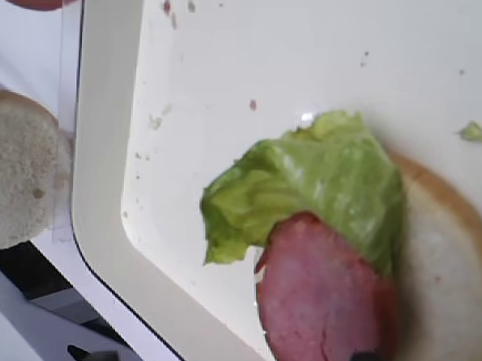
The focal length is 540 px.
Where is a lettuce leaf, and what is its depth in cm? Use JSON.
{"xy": [327, 168], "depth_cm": 14.7}
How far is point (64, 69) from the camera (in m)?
0.246
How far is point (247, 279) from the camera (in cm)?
23.0
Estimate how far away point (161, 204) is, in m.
0.261
